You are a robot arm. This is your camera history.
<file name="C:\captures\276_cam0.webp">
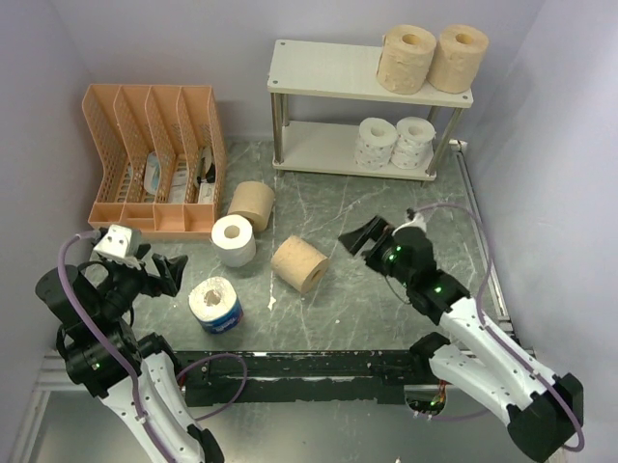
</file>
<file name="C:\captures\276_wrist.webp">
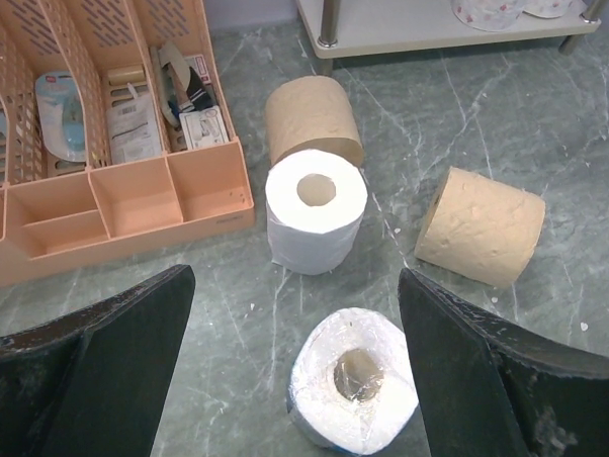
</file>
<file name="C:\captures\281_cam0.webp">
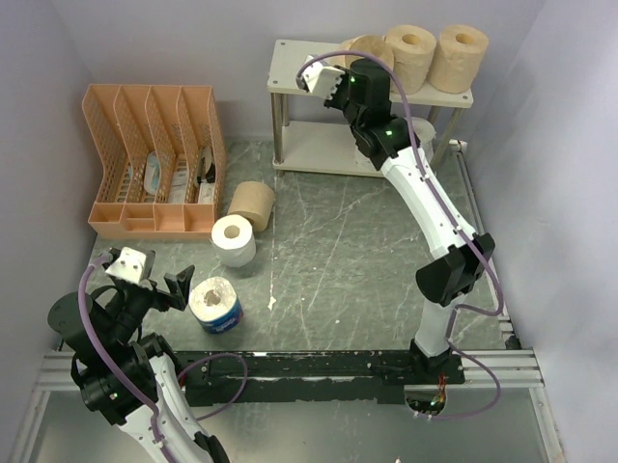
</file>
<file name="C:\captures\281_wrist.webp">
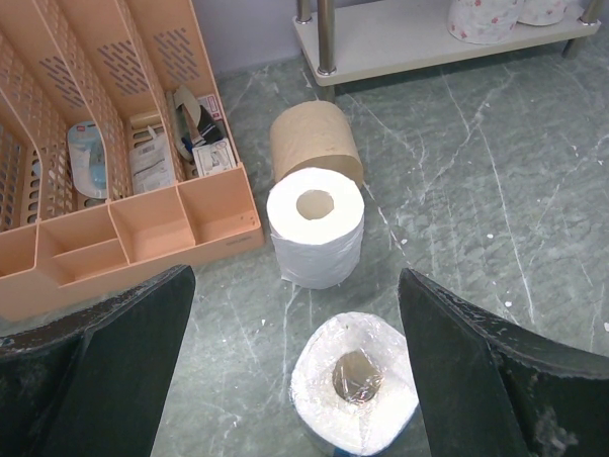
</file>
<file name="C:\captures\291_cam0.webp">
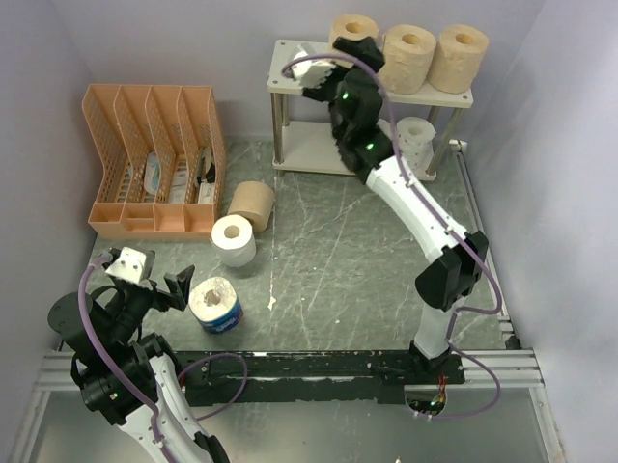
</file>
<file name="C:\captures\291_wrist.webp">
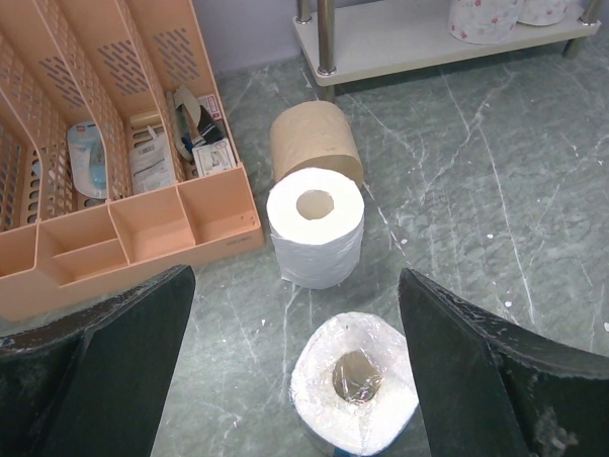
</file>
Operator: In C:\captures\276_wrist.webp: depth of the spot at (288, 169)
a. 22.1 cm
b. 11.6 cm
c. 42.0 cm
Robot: c
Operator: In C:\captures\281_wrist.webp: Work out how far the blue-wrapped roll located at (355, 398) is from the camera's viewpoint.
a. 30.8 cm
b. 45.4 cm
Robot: a
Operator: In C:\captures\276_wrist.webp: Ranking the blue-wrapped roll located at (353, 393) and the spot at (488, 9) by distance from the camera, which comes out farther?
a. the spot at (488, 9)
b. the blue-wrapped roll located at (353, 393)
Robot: a
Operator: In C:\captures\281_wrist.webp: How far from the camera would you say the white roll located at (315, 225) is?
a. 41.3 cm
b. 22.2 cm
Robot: a
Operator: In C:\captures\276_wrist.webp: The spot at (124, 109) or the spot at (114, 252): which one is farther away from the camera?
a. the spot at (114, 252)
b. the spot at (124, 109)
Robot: b
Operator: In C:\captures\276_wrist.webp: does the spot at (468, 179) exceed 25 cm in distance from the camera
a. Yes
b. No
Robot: a
